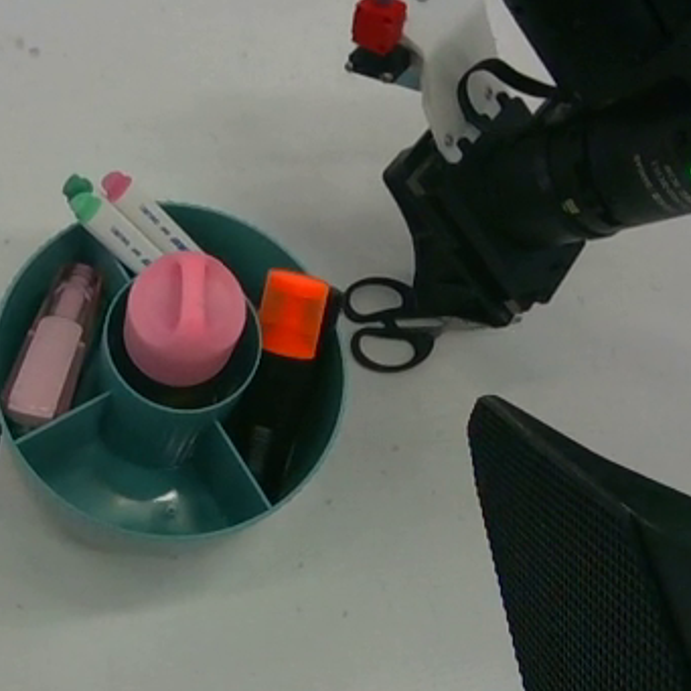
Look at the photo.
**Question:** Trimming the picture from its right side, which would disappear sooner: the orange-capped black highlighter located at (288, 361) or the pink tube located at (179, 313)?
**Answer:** The orange-capped black highlighter.

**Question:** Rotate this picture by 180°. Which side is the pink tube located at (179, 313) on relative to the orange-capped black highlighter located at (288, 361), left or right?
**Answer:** Right.

